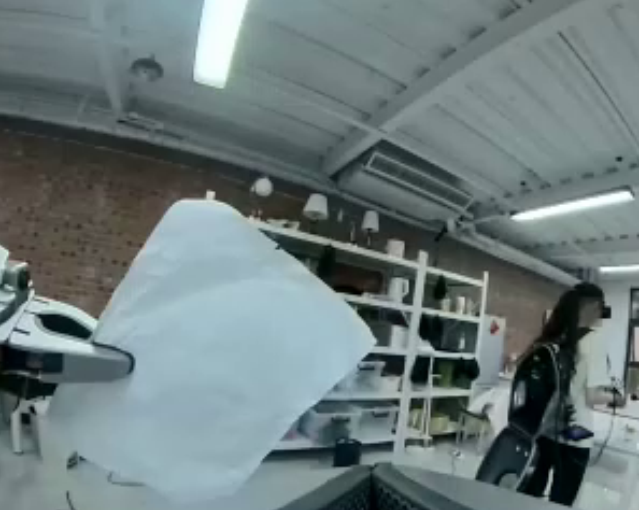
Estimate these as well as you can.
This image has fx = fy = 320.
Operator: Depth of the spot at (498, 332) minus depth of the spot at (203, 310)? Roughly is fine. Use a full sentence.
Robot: How much farther the spot at (498, 332) is than the spot at (203, 310) from the camera: 3.2 m.
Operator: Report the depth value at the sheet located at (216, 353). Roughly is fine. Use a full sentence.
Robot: The camera sees the sheet located at (216, 353) at a depth of 0.3 m.
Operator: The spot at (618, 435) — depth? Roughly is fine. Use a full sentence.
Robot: The camera is separated from the spot at (618, 435) by 1.1 m.
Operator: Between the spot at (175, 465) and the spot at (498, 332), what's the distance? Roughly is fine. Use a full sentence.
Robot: A string stretched from the spot at (175, 465) to the spot at (498, 332) would measure 4.0 m.
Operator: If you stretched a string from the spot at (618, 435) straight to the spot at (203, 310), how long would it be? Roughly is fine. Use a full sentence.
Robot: As the crow flies, the spot at (618, 435) to the spot at (203, 310) is 2.0 m.
